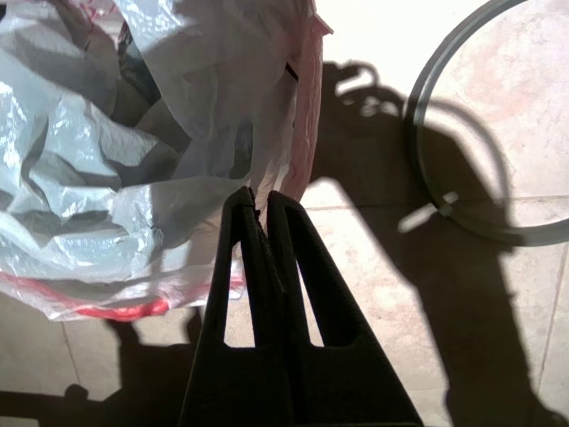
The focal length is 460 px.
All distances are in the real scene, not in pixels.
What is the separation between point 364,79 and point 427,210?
0.516 ft

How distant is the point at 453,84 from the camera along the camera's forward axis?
46.8cm

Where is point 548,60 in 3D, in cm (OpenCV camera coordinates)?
(24.5, -14.3, 46.2)

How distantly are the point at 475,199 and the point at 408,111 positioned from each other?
12.1 cm

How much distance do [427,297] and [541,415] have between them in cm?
23.4

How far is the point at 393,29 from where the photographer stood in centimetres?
45.0

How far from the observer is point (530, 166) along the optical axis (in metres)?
0.499

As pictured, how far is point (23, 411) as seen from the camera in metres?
0.642

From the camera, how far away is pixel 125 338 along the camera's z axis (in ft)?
1.927

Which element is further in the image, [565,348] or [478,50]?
[565,348]

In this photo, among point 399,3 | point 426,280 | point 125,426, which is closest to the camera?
point 399,3

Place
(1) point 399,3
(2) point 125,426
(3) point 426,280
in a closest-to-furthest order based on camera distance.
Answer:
(1) point 399,3
(3) point 426,280
(2) point 125,426

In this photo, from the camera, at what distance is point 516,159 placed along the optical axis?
496mm

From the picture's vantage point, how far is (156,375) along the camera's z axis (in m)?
0.608

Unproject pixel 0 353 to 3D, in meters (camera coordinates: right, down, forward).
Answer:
(-0.403, 0.199, 0.600)

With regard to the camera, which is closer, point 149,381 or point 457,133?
point 457,133

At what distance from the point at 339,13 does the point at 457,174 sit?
20.3 cm

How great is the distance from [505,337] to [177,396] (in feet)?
1.402

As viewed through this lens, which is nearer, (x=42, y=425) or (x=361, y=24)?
(x=361, y=24)

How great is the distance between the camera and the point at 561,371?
0.590 m

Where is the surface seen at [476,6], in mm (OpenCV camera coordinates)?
(172, -189, 444)

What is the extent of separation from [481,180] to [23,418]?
0.709 meters

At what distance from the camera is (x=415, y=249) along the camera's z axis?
53.2cm
